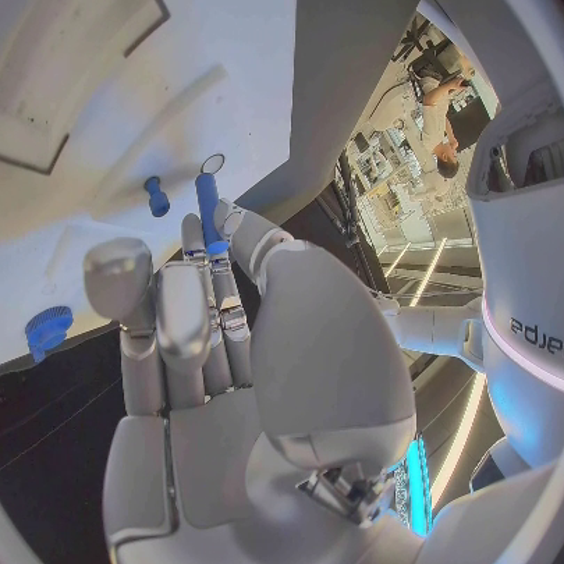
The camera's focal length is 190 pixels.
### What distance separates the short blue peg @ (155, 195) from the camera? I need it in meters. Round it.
The short blue peg @ (155, 195) is at a depth of 0.10 m.

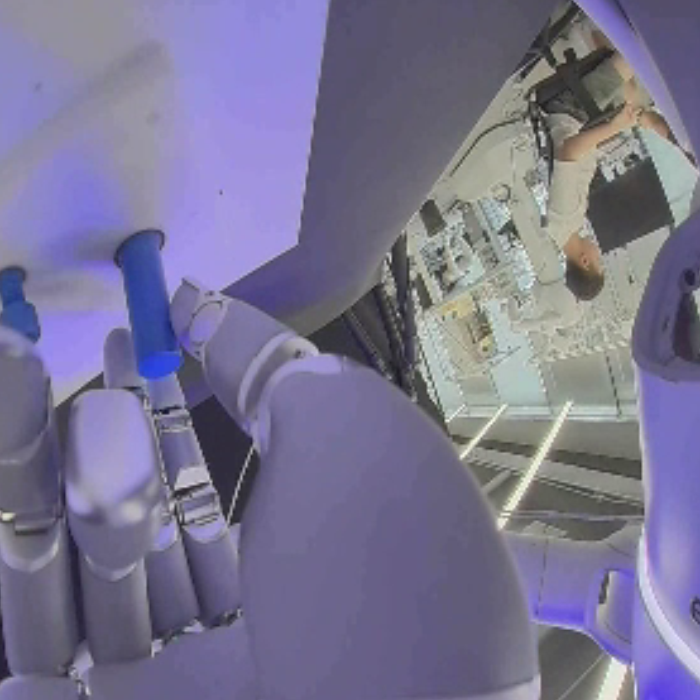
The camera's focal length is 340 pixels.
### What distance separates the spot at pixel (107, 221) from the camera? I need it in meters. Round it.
The spot at pixel (107, 221) is at a depth of 0.10 m.

